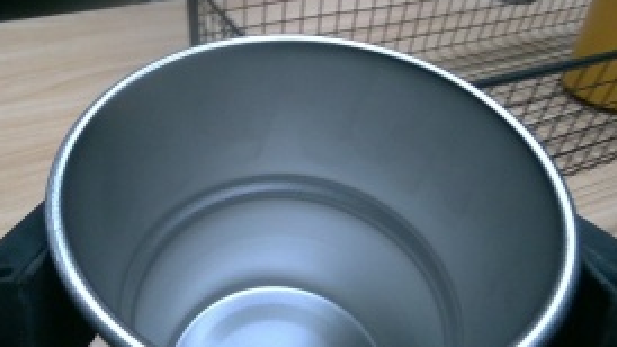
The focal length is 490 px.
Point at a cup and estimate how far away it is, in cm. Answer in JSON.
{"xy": [307, 239], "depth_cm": 11.8}
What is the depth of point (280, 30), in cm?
39.5
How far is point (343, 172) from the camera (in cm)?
10.1
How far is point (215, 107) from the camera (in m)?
0.092
